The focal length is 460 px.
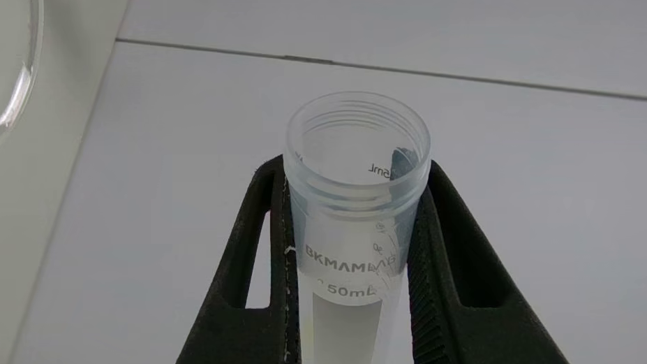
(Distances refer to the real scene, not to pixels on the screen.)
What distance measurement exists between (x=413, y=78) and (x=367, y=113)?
26.7 centimetres

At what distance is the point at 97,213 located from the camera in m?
0.337

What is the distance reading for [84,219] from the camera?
335mm

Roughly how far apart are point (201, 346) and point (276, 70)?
0.335 metres

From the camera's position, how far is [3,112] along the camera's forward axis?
262 mm

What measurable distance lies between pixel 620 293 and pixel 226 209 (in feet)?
1.012

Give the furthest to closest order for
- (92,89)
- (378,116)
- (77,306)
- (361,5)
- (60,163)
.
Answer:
(361,5) → (92,89) → (60,163) → (77,306) → (378,116)

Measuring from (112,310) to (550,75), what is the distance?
0.421m

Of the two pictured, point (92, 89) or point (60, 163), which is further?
point (92, 89)

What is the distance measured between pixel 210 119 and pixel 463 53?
0.792 feet

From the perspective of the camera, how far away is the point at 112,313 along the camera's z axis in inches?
12.16

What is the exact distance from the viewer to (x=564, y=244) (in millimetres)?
363

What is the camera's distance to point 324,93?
39.9 centimetres

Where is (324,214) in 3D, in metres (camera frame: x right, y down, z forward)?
(0.000, 0.010, 0.137)

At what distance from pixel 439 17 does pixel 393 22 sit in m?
0.047

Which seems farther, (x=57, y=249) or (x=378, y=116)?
(x=57, y=249)

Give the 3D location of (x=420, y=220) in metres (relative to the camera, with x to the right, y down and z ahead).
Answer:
(0.030, 0.012, 0.141)

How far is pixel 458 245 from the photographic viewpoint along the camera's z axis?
5.24 inches

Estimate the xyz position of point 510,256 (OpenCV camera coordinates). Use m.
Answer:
(0.145, 0.058, 0.355)

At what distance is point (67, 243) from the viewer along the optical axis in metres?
0.326

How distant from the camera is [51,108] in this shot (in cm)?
31.5

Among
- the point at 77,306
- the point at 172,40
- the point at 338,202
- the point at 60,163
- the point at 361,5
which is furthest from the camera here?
the point at 361,5

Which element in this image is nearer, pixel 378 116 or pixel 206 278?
pixel 378 116
